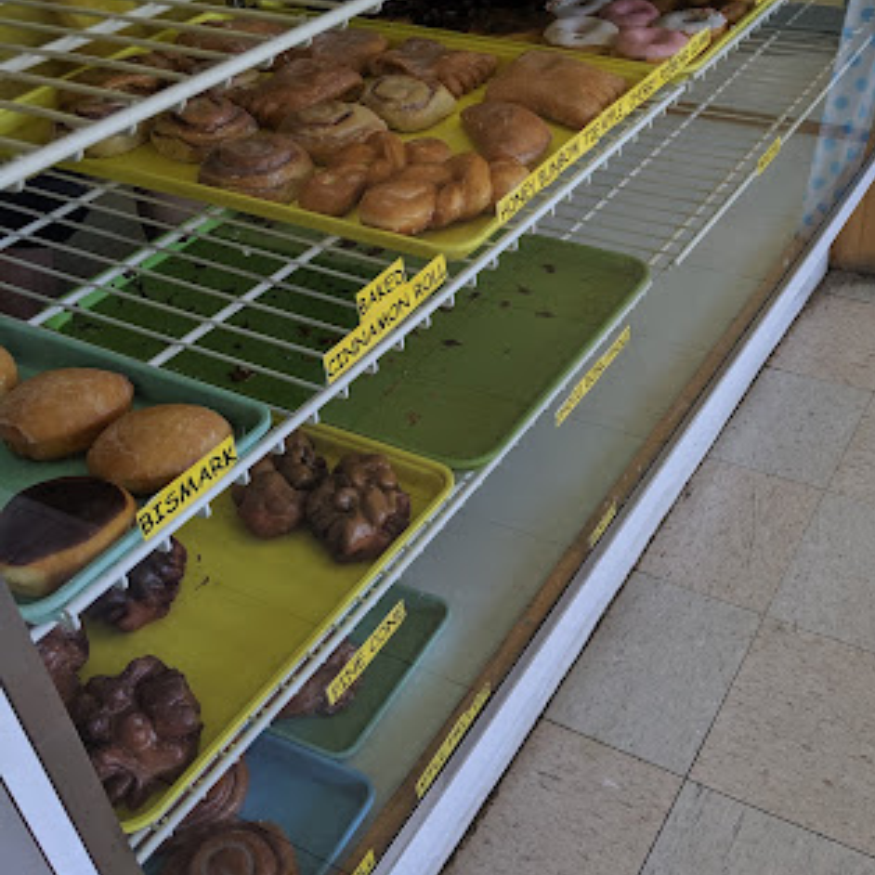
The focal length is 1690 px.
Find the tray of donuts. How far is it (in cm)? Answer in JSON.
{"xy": [374, 137], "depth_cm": 153.9}
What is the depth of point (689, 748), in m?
1.751
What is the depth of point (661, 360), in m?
2.122
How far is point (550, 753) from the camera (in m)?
1.754
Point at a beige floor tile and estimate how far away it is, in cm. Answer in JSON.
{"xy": [840, 742], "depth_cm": 175.2}
